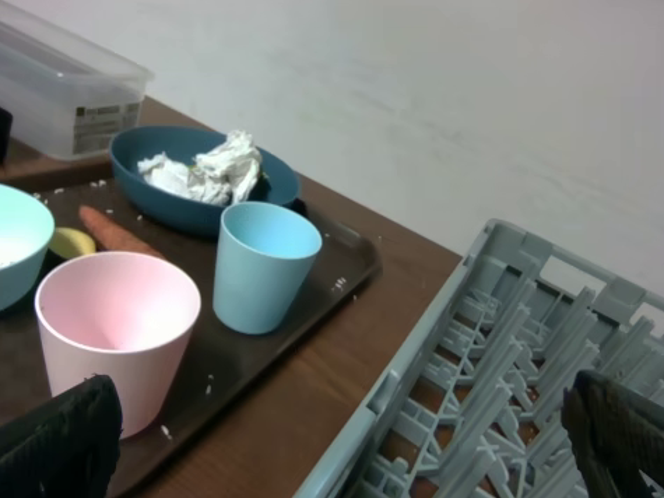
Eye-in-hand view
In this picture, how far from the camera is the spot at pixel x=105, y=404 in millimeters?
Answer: 92 millimeters
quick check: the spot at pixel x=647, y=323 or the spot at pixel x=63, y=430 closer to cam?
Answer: the spot at pixel x=63, y=430
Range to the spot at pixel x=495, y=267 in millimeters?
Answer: 491 millimeters
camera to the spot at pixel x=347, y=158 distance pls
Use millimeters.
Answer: 647 millimeters
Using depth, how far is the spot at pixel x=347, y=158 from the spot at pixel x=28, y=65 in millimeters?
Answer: 384 millimeters
